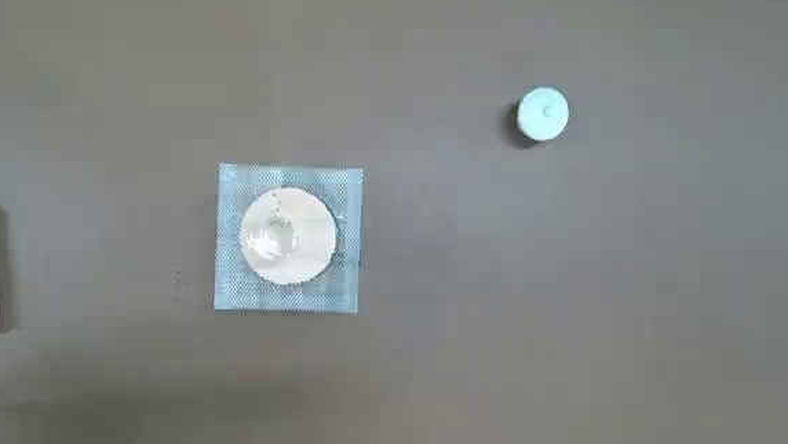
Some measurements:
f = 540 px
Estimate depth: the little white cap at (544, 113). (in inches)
21.3
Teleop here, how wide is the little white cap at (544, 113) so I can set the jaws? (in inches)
2.0
